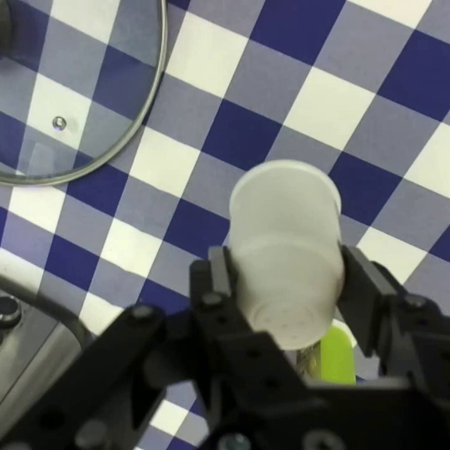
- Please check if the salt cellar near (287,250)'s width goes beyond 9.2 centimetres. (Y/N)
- N
